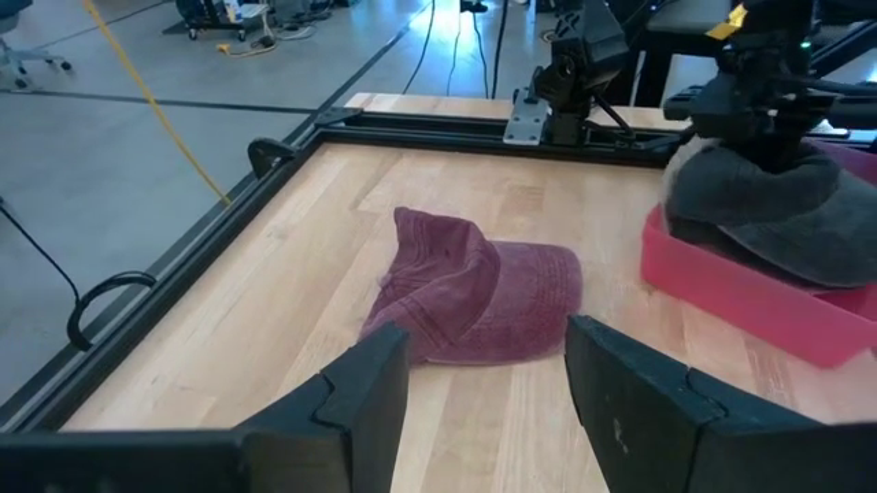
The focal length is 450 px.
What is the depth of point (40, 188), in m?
2.36
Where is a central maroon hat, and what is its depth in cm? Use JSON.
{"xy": [483, 295], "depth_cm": 37.4}
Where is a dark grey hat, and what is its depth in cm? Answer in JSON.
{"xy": [796, 214], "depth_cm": 34.7}
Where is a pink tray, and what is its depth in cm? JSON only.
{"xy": [817, 323], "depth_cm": 33.2}
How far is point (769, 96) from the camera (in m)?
0.35
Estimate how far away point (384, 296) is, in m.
0.43
